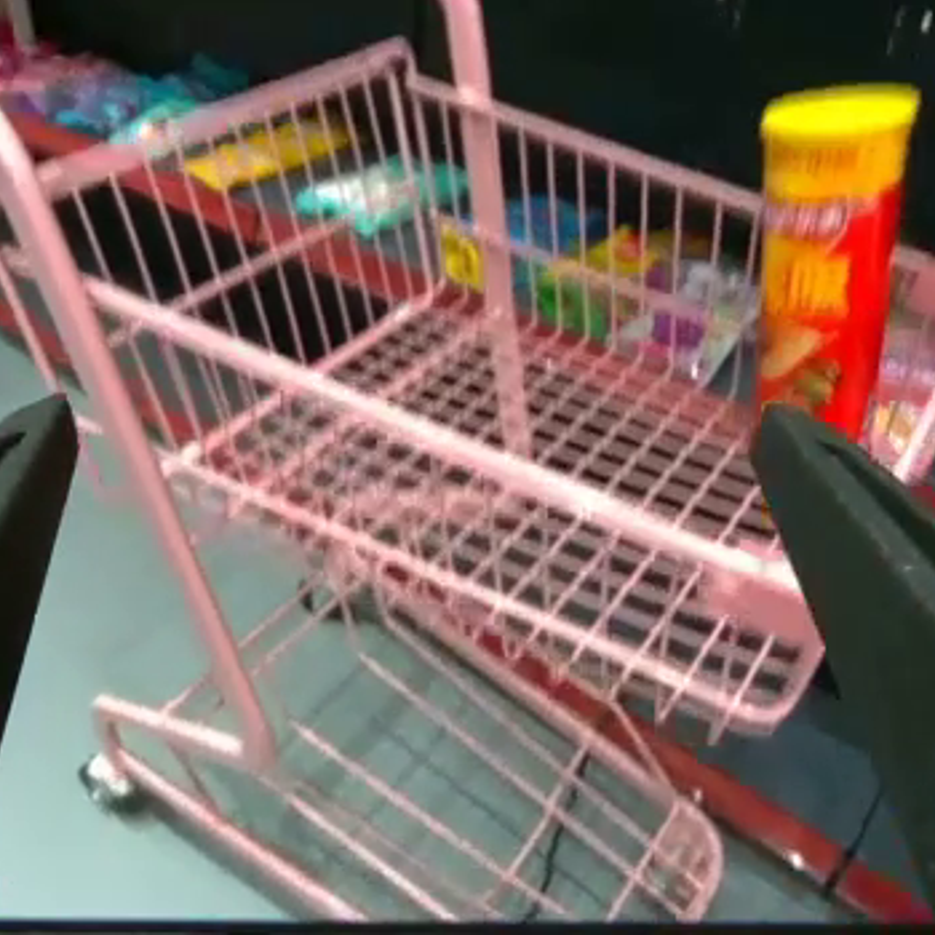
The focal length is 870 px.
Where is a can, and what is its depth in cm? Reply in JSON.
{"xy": [832, 241], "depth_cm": 43.2}
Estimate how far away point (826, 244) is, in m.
0.434
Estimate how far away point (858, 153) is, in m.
0.407
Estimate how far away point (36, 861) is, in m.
0.947
